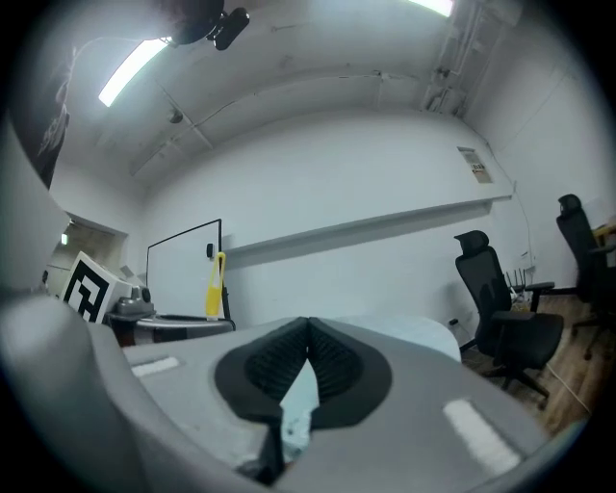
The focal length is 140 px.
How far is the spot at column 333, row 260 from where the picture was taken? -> 1.26 meters
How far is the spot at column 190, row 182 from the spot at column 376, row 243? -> 2.42 meters
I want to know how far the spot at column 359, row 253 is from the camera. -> 1.25 meters
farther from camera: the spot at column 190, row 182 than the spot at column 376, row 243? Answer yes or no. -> Yes
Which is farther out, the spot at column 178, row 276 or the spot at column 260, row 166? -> The spot at column 260, row 166
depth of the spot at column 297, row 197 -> 1.27 meters
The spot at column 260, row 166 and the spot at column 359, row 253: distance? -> 1.36 meters
